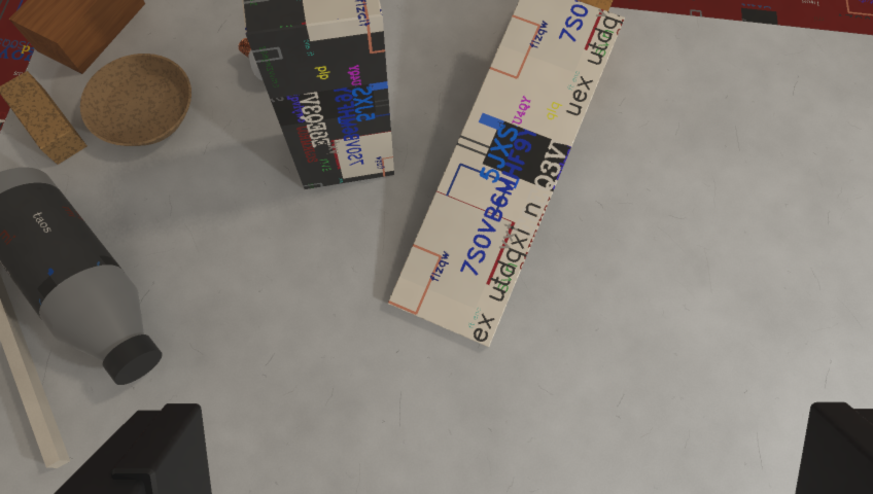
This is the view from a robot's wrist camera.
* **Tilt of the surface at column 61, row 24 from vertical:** 90 degrees
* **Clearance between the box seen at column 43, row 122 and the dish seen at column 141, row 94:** 0.009 metres
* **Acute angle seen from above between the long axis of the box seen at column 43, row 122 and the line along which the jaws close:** 50 degrees
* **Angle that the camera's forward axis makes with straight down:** 21 degrees
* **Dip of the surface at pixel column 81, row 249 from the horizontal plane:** 44 degrees
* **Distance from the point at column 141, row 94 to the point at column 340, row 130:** 0.186 metres
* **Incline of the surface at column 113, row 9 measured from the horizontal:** 90 degrees
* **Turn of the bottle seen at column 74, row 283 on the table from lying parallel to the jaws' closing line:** 47 degrees
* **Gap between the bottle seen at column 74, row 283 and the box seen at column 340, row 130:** 0.125 metres
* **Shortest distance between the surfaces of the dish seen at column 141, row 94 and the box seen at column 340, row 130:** 0.075 metres
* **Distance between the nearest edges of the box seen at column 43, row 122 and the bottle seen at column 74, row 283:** 0.023 metres
